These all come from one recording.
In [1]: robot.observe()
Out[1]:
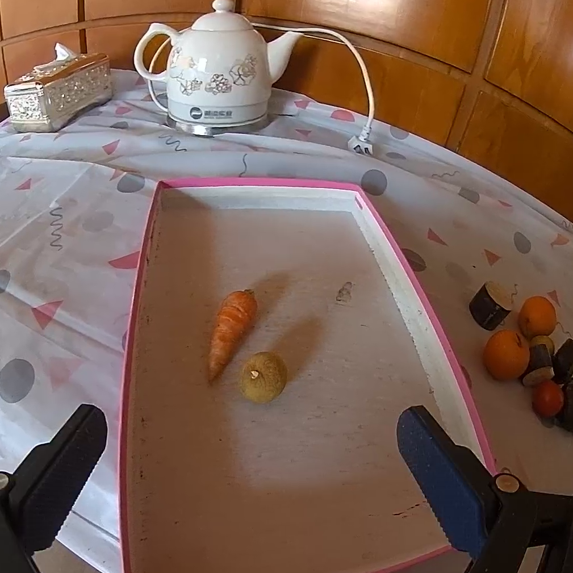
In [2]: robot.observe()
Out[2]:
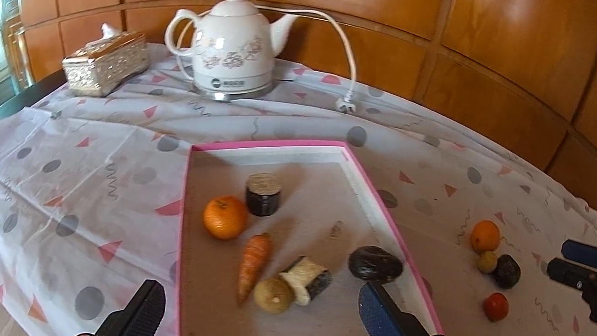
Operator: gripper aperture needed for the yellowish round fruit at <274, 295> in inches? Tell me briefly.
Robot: Approximately 1.1 inches.
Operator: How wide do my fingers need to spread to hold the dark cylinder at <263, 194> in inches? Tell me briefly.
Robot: It's about 1.4 inches across.
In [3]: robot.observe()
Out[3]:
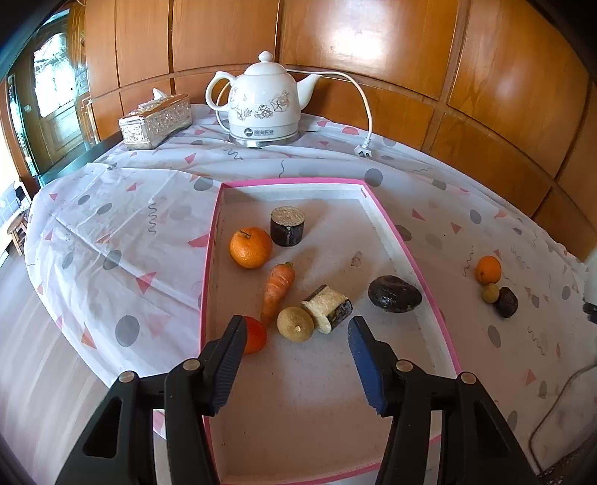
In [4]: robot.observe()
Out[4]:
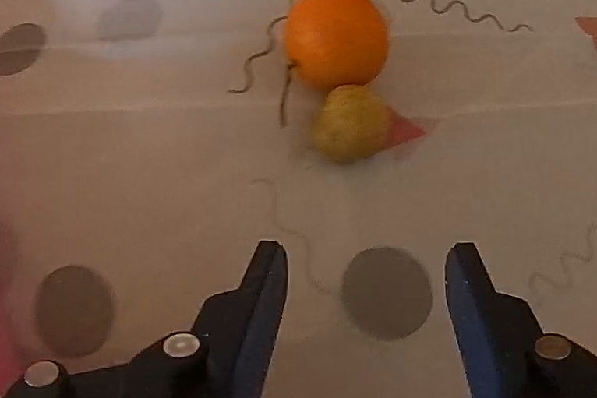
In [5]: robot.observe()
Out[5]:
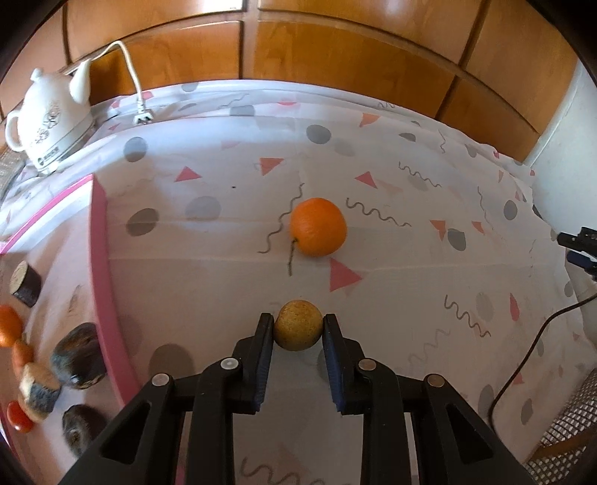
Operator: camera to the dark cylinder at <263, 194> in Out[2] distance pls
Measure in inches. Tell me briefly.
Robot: Estimated at 10.3 inches.
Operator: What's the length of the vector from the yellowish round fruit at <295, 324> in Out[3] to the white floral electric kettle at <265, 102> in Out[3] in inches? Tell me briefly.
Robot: Straight line: 14.9 inches.
